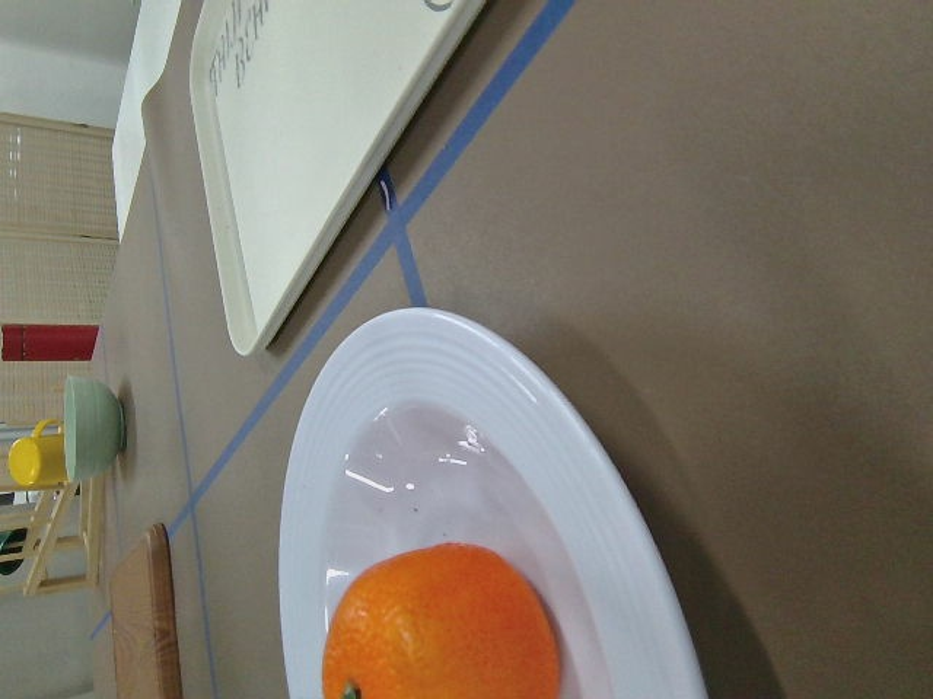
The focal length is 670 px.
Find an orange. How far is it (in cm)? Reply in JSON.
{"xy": [445, 622], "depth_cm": 17.6}
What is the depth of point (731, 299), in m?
0.158
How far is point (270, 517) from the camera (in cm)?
41.9
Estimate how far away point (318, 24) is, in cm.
34.5
